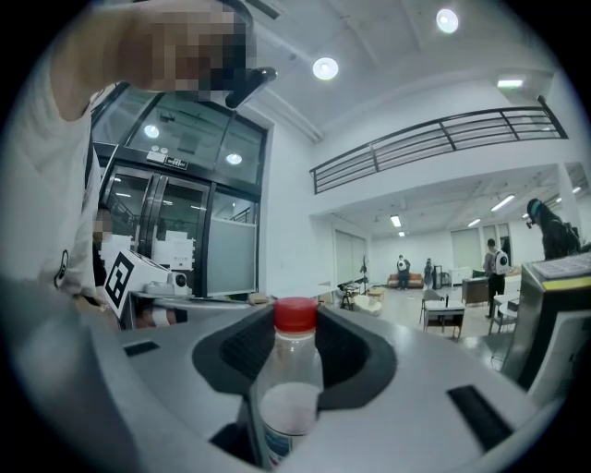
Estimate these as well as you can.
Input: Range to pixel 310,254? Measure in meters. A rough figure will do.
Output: 3.3 m
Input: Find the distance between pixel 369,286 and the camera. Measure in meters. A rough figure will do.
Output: 5.9 m
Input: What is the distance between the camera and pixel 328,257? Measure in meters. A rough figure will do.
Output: 3.8 m
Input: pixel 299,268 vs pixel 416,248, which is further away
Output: pixel 416,248
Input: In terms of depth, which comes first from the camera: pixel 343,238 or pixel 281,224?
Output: pixel 281,224
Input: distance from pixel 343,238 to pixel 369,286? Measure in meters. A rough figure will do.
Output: 3.1 m
